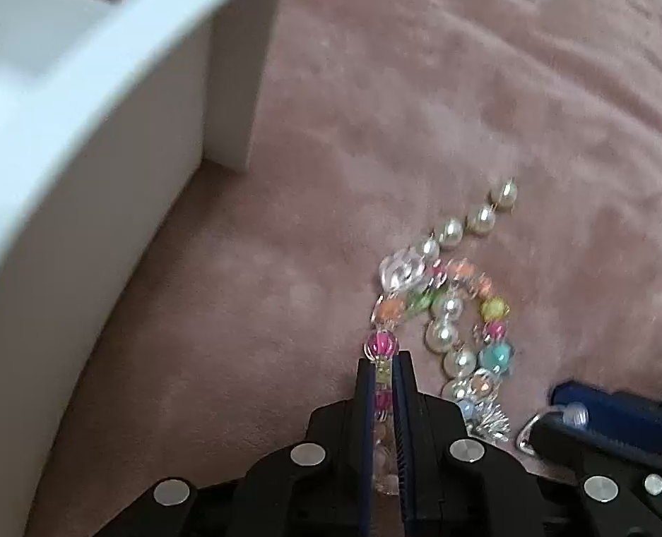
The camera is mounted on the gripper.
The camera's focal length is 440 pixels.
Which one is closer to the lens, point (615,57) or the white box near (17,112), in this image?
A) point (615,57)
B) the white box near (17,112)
B

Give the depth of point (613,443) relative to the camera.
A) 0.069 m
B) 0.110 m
B

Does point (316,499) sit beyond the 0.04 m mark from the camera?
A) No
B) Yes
B

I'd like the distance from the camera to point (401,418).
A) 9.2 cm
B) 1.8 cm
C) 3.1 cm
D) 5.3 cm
A

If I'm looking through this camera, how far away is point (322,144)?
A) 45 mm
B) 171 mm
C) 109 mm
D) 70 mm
B

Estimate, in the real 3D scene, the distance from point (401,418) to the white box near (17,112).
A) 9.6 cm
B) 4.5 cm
A

